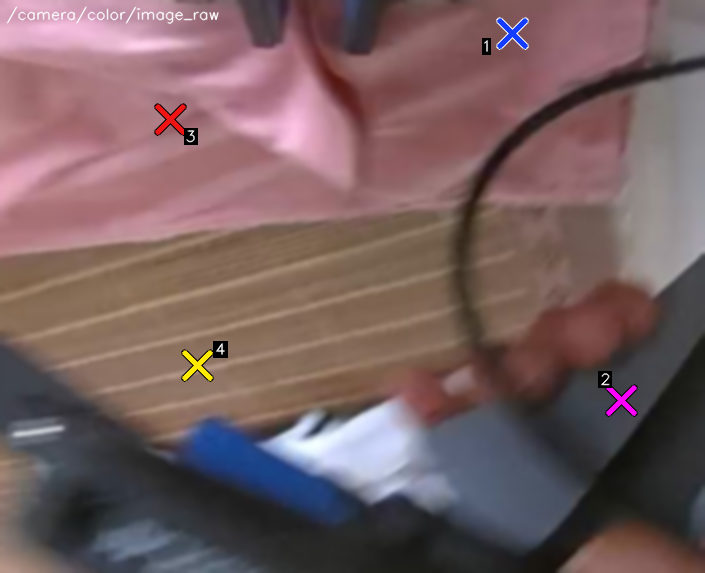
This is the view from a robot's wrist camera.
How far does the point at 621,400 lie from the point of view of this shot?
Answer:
Approx. 0.153m.
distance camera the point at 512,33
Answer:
Approx. 0.202m.
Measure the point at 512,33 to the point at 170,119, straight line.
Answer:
Approx. 0.103m.
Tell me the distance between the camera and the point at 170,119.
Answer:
Approx. 0.222m.
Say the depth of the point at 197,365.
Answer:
Approx. 0.361m.
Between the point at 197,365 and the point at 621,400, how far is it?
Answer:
Approx. 0.245m.
